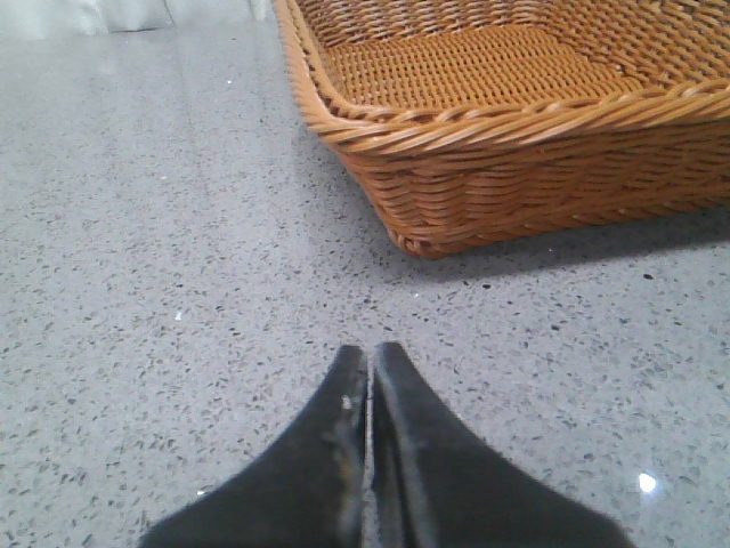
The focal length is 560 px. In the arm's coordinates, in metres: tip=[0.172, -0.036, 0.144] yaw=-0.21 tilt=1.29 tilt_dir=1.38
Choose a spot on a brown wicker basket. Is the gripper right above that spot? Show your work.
Brown wicker basket: pixel (513, 170)
Where the gripper would land: (367, 514)
Gap right in the picture ≈ 0.049 m
Gap up in the picture ≈ 0.090 m
Picture right, in the arm's axes = (cos(yaw), sin(yaw)) = (cos(-0.21), sin(-0.21)) = (0.978, -0.208)
Picture up, in the arm's axes = (-sin(yaw), cos(yaw)) = (0.208, 0.978)
Move = gap right × picture right + gap up × picture up = 0.049 × (0.978, -0.208) + 0.090 × (0.208, 0.978) = (0.067, 0.078) m
Target = tip + move = (0.172, -0.036) + (0.067, 0.078) = (0.239, 0.042) m
Length of the move = √(0.067² + 0.078²) = 0.103 m
Lined up (within 0.02 m)? 0.103 ≥ 0.02, so no
